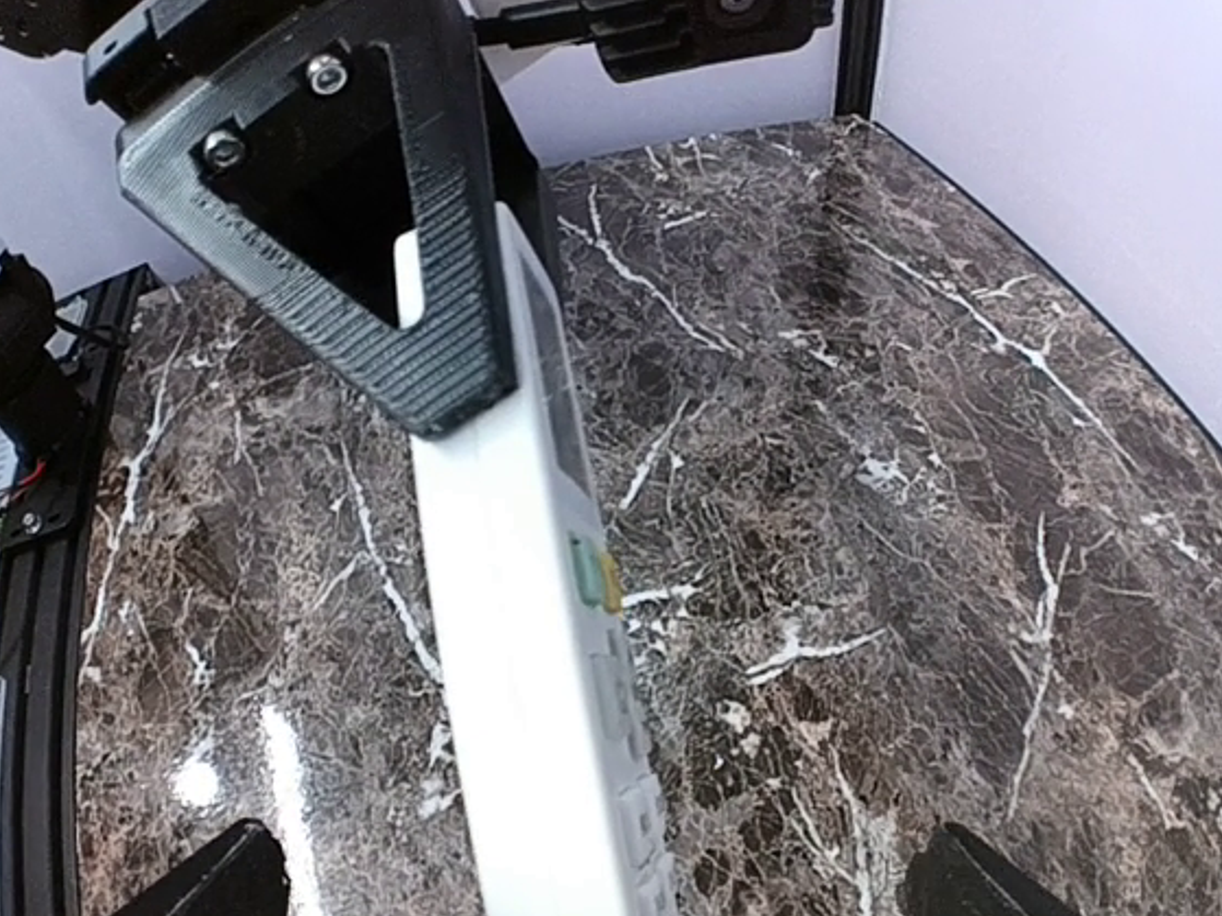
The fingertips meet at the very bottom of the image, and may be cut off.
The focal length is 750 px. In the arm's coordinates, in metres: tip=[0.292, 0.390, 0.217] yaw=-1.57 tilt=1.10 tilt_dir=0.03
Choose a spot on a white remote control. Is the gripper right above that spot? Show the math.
White remote control: pixel (534, 715)
Where the gripper would land: (600, 876)
Gap right in the picture ≈ -0.007 m
Gap up in the picture ≈ 0.017 m
Picture right, in the arm's axes = (cos(yaw), sin(yaw)) = (cos(-1.57), sin(-1.57)) = (0.001, -1.000)
Picture up, in the arm's axes = (-sin(yaw), cos(yaw)) = (1.000, 0.001)
Move = gap right × picture right + gap up × picture up = -0.007 × (0.001, -1.000) + 0.017 × (1.000, 0.001) = (0.017, 0.007) m
Goal = tip + move = (0.292, 0.390) + (0.017, 0.007) = (0.309, 0.397) m
Length of the move = √(0.017² + 0.007²) = 0.018 m
Lined up (within 0.02 m)? 0.018 < 0.02, so yes
